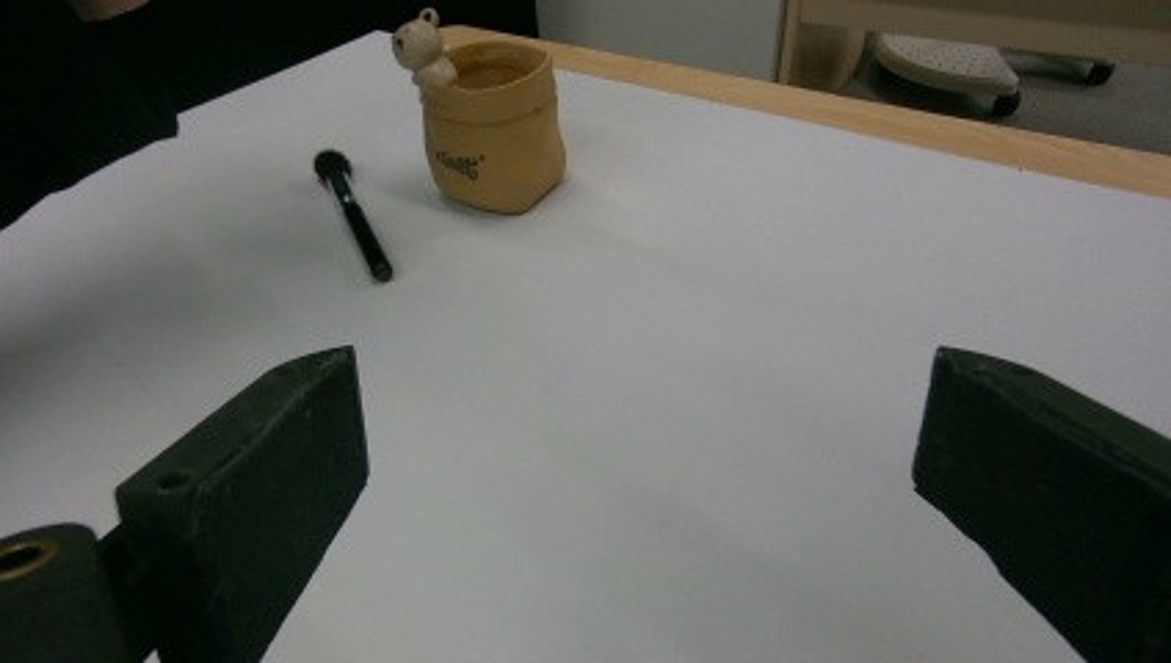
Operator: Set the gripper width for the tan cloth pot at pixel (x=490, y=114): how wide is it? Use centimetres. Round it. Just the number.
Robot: 7
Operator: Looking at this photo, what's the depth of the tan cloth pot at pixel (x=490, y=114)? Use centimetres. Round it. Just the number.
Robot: 31
